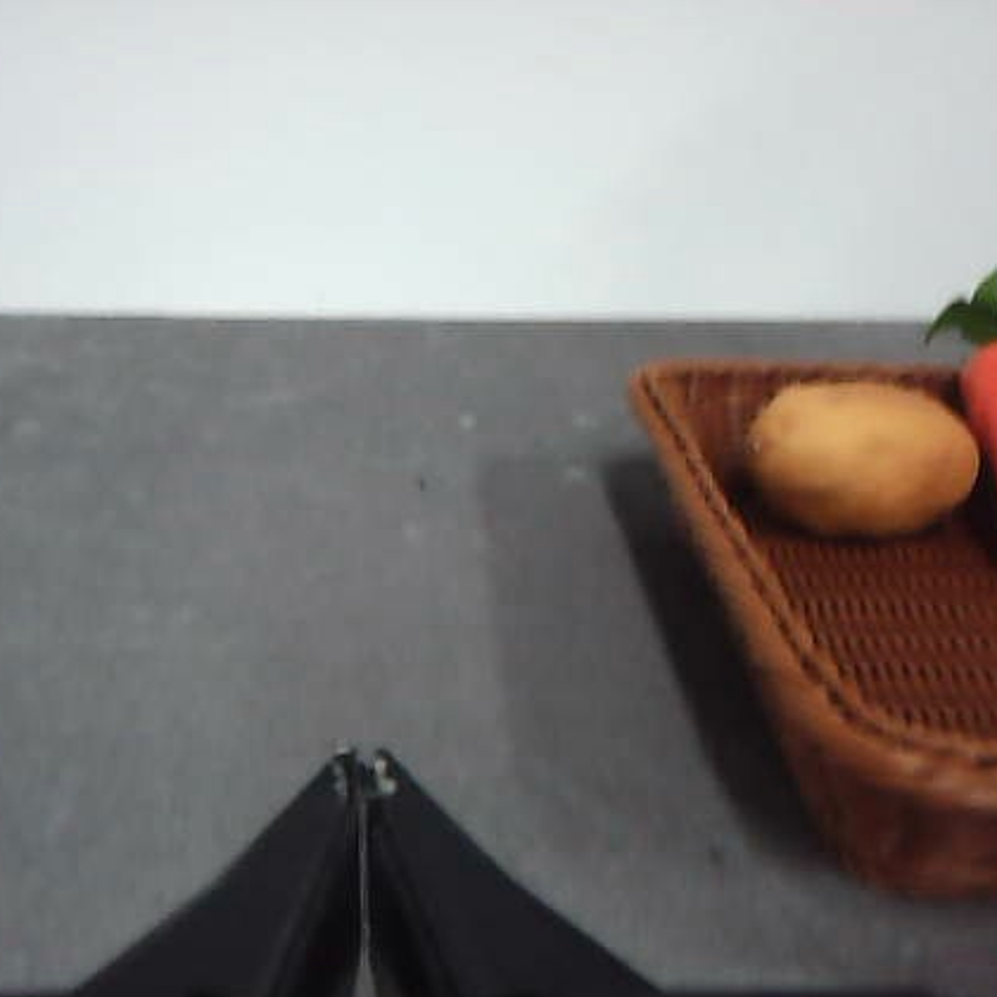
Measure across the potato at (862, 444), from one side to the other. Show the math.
Actual size ~ 6.2 cm
Edge pixels: (862, 380), (862, 535)
Size in pixels = 535 - 380 = 155 px
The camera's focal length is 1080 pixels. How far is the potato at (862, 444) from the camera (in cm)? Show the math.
Depth = focal length * actual size / size in pixels = 1080 * 6.2 / 155 = 43.2 cm
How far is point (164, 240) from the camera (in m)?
0.704
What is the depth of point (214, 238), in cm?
70.3
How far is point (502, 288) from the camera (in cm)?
71.8
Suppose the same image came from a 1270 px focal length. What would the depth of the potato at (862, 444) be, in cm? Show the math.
Depth = focal length * actual size / size in pixels = 1270 * 6.2 / 155 = 50.8 cm
